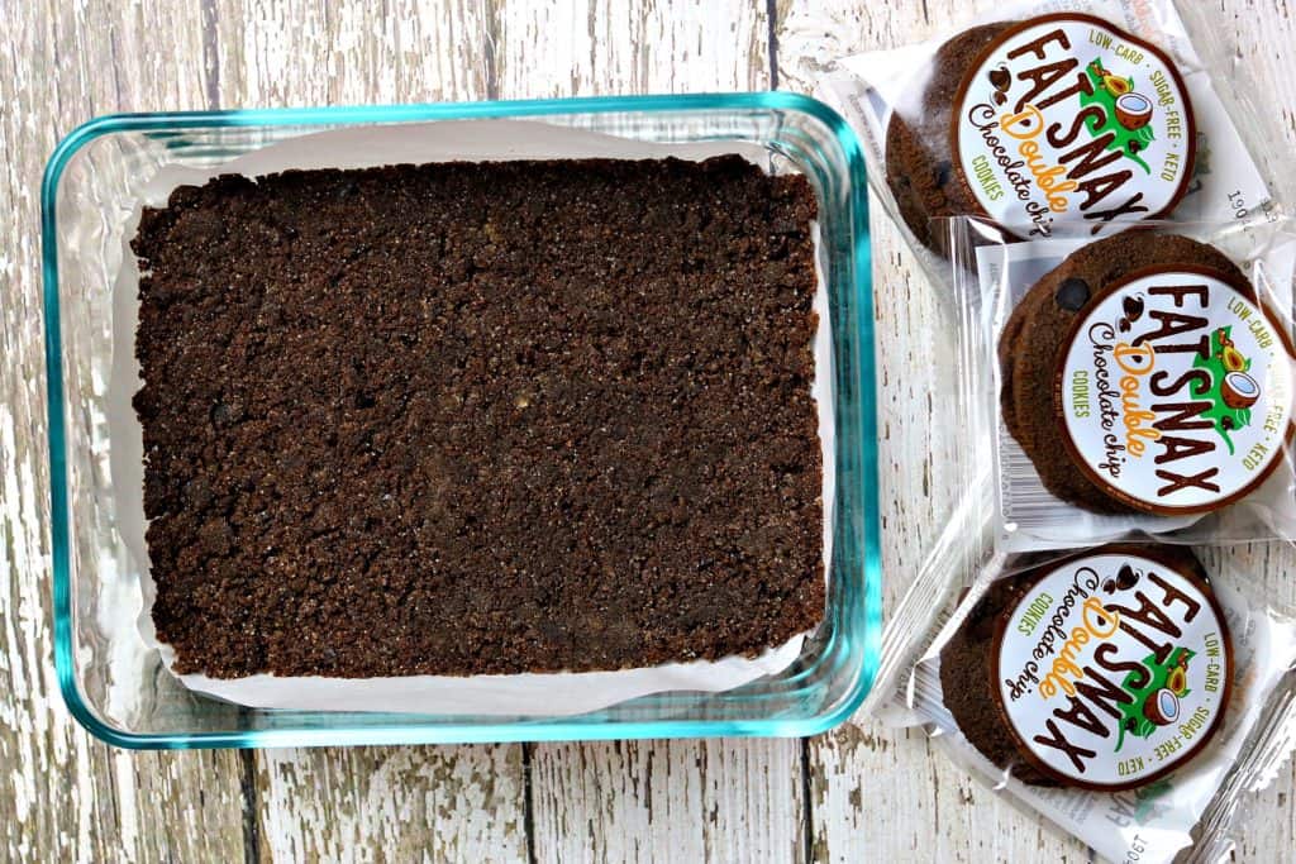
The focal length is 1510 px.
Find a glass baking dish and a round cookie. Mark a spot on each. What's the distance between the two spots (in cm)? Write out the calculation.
Glass baking dish: pixel (87, 488), depth ~ 38.5 cm
Round cookie: pixel (1040, 130), depth ~ 39.2 cm
Gap in the image plane ~ 26.2 cm
Depth gap = 39.2 - 38.5 = 0.7 cm
Distance = sqrt(gap in the image plane**2 + depth gap**2) = sqrt(26.2**2 + 0.7**2) = 26.2 cm
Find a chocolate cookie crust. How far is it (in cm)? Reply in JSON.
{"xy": [480, 416], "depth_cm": 38.1}
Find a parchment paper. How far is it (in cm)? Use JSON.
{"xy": [429, 686], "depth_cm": 38.5}
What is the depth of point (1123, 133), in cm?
39.3
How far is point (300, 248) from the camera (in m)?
0.382
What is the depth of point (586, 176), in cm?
38.2
